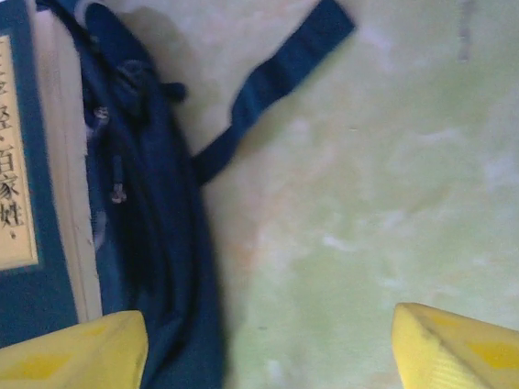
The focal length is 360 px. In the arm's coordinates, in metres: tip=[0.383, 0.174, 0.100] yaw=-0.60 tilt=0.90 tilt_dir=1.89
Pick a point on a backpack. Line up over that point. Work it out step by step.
Backpack: at (145, 179)
Spot straight below the gripper: (408, 274)
Offset right in the picture ≈ -0.156 m
Offset up in the picture ≈ 0.051 m
Picture right, in the arm's axes = (cos(yaw), sin(yaw)) = (cos(-0.60), sin(-0.60)) = (0.825, -0.565)
Picture up, in the arm's axes = (-sin(yaw), cos(yaw)) = (0.565, 0.825)
Move = offset right · picture right + offset up · picture up = -0.156 · (0.825, -0.565) + 0.051 · (0.565, 0.825) = (-0.100, 0.130) m
Target = tip + move = (0.383, 0.174) + (-0.100, 0.130) = (0.283, 0.304) m
Distance to move = √((-0.100)² + 0.130²) = 0.164 m
Already lined up (within 0.02 m)? 0.164 ≥ 0.02, so no
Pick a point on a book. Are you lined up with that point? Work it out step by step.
Book: at (31, 275)
Spot straight below the gripper: (408, 274)
Offset right in the picture ≈ -0.092 m
Offset up in the picture ≈ 0.006 m
Picture right, in the arm's axes = (cos(yaw), sin(yaw)) = (cos(-0.60), sin(-0.60)) = (0.825, -0.565)
Picture up, in the arm's axes = (-sin(yaw), cos(yaw)) = (0.565, 0.825)
Move = offset right · picture right + offset up · picture up = -0.092 · (0.825, -0.565) + 0.006 · (0.565, 0.825) = (-0.073, 0.057) m
Target = tip + move = (0.383, 0.174) + (-0.073, 0.057) = (0.310, 0.231) m
Distance to move = √((-0.073)² + 0.057²) = 0.093 m
Lined up (within 0.02 m)? 0.093 ≥ 0.02, so no
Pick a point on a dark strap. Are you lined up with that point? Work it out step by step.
Dark strap: at (326, 27)
Spot straight below the gripper: (408, 274)
Offset right in the picture ≈ -0.031 m
Offset up in the picture ≈ 0.118 m
Picture right, in the arm's axes = (cos(yaw), sin(yaw)) = (cos(-0.60), sin(-0.60)) = (0.825, -0.565)
Picture up, in the arm's axes = (-sin(yaw), cos(yaw)) = (0.565, 0.825)
Move = offset right · picture right + offset up · picture up = -0.031 · (0.825, -0.565) + 0.118 · (0.565, 0.825) = (0.041, 0.115) m
Target = tip + move = (0.383, 0.174) + (0.041, 0.115) = (0.424, 0.289) m
Distance to move = √(0.041² + 0.115²) = 0.122 m
Lined up (within 0.02 m)? 0.122 ≥ 0.02, so no
